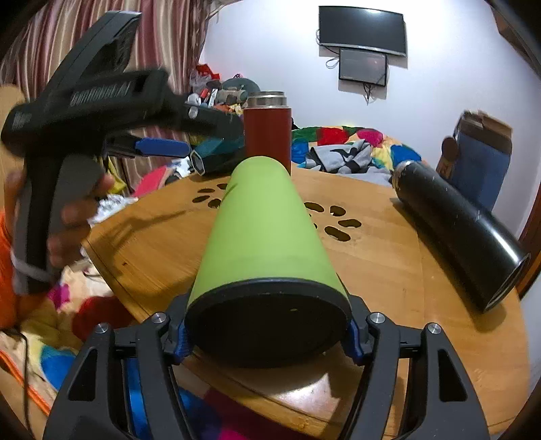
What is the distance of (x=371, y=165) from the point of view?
2.228 ft

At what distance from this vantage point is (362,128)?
81.8 centimetres

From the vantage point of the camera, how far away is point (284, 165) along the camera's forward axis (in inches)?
10.26

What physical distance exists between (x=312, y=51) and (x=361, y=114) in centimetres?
72.6

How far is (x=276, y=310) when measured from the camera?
0.066 meters

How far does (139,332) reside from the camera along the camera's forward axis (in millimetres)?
62

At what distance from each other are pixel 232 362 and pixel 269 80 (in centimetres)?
218.7

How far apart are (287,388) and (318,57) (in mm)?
2075

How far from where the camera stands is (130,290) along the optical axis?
0.132m

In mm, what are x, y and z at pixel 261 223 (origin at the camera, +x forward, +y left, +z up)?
(91, 2, 1)

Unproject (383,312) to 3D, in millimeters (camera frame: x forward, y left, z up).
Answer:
(113, -78, -57)

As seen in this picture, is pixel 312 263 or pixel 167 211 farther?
pixel 167 211

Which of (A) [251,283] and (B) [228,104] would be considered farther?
(B) [228,104]

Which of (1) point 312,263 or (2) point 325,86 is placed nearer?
(1) point 312,263

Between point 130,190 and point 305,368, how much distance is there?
1930 millimetres

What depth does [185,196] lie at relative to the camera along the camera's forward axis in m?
0.271

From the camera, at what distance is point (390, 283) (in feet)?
0.438

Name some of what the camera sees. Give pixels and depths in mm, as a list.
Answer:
- green cup (263, 233): 84 mm
